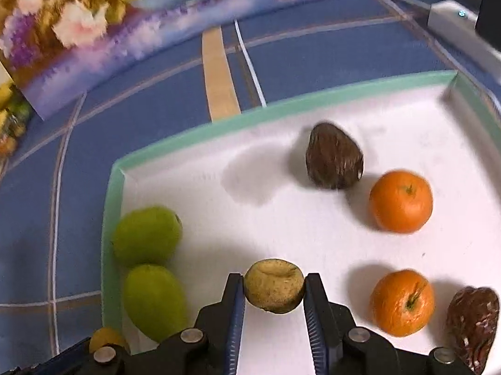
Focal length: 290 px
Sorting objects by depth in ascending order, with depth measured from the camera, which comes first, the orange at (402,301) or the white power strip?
the orange
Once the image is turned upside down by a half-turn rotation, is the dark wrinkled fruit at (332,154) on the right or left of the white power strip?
right
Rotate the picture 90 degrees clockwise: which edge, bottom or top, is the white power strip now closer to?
bottom
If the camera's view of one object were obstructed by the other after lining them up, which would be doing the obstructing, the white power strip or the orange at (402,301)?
the orange
